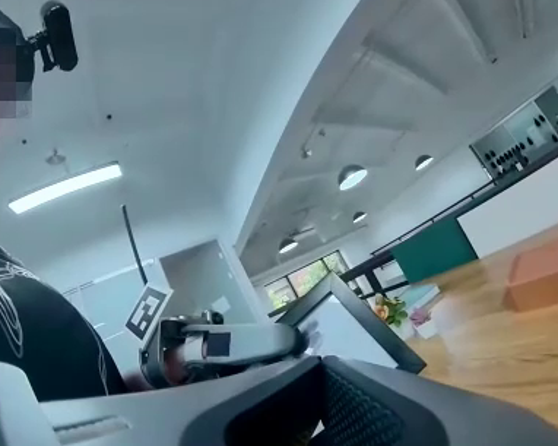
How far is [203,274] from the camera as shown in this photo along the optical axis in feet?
11.28

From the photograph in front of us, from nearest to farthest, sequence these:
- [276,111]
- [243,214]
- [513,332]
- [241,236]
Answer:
[513,332], [276,111], [243,214], [241,236]

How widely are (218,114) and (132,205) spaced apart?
1979mm

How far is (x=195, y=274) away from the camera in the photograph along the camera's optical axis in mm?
3423

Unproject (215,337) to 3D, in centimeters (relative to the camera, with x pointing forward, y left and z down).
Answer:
(16.9, 5.6, 9.2)

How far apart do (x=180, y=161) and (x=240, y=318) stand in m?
2.54

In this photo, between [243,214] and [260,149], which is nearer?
[260,149]

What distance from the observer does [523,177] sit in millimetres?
479

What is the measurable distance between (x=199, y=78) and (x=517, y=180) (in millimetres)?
3001

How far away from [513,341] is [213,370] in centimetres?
47.3

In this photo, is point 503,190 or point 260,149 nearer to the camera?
point 503,190

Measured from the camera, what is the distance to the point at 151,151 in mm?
2957

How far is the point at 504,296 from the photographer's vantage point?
1.124 feet

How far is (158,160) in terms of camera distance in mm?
3122

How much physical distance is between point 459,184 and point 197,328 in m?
6.76

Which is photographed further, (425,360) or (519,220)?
(519,220)

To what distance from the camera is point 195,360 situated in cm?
16.8

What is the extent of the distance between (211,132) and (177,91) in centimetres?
75.5

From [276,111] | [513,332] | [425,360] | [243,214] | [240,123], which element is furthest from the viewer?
[243,214]

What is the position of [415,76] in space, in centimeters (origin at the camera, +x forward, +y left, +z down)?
(336.2, -242.6, -290.4)

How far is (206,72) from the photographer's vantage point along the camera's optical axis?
235.2 cm

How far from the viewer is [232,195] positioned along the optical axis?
3207mm

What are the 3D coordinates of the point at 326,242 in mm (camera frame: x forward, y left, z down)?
(6068, -1321, 524)
